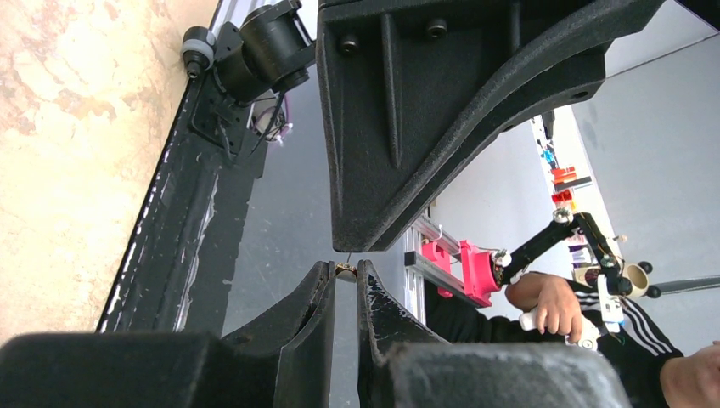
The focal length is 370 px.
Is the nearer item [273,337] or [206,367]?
[206,367]

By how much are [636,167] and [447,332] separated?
7.713 feet

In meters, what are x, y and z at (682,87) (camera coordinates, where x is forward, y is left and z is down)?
(2.490, -2.186, -0.829)

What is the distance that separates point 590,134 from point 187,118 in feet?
9.718

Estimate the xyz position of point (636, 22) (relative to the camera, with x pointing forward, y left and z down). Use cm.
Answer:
(10.8, -8.1, -5.5)

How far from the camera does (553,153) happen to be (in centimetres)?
275.6

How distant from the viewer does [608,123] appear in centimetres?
264.3

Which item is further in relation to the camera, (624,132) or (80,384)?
(624,132)

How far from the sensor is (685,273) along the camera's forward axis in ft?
6.846

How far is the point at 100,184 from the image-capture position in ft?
1.090

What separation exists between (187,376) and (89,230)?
1.193ft

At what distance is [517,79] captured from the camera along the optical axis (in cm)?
11.5

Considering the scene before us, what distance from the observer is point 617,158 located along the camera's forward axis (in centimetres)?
251.5

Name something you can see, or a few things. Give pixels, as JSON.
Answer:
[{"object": "mixed jewelry", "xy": [346, 271]}]

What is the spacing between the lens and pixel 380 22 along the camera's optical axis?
4.55 inches

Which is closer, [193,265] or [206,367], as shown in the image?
[206,367]

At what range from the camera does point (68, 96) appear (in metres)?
0.329

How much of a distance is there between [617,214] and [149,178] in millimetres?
2757
